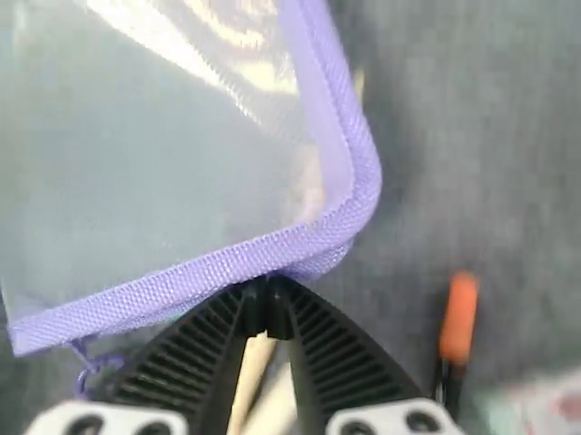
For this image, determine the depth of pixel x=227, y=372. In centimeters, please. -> 9.6 centimeters or so.
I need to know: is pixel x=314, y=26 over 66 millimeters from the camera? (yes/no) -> yes
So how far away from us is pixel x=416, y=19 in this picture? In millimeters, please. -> Roughly 170 millimeters.
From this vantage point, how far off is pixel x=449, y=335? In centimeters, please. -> The camera is 14.7 centimeters from pixel x=449, y=335.
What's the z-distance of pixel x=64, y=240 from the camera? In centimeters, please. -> Estimated at 16.3 centimeters.
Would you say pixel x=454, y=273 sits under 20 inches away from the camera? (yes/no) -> yes
